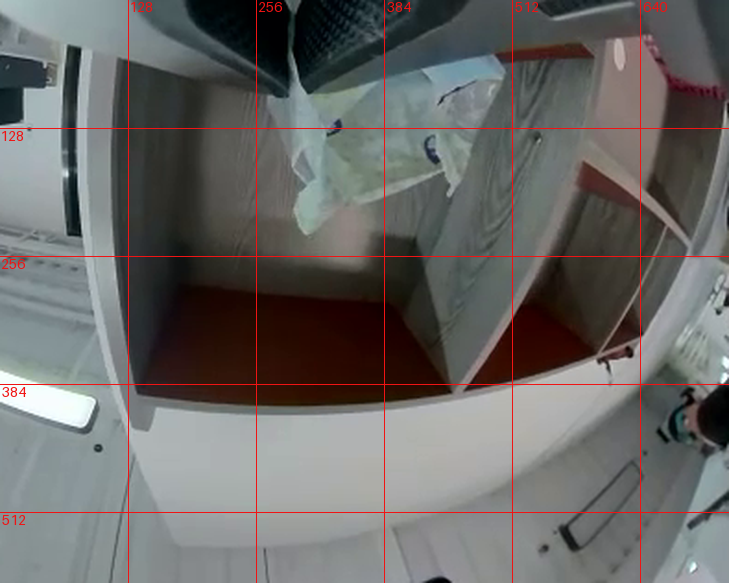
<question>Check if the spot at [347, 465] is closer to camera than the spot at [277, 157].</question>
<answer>no</answer>
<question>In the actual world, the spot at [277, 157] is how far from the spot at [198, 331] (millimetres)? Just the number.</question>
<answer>170</answer>
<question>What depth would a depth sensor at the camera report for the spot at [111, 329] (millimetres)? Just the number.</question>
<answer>111</answer>
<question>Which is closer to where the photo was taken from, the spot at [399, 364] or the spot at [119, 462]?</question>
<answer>spot at [399, 364]</answer>
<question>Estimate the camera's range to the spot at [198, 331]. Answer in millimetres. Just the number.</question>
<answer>211</answer>
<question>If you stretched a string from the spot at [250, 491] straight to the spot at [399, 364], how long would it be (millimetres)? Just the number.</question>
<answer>693</answer>
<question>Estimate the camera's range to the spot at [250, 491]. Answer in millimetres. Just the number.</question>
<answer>655</answer>
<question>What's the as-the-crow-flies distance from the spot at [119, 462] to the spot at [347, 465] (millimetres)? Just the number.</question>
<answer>1677</answer>
